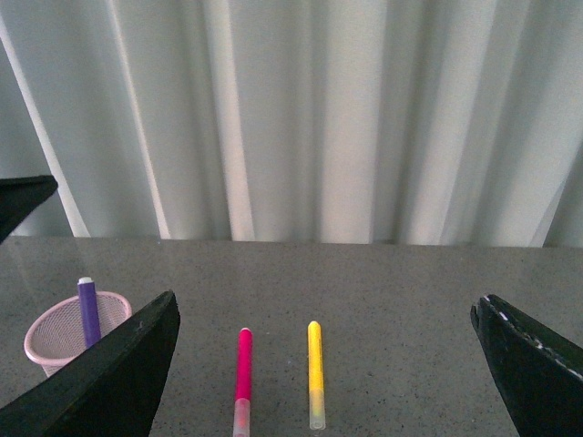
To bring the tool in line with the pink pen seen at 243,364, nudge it left.
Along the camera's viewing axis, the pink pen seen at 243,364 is forty-one centimetres out.
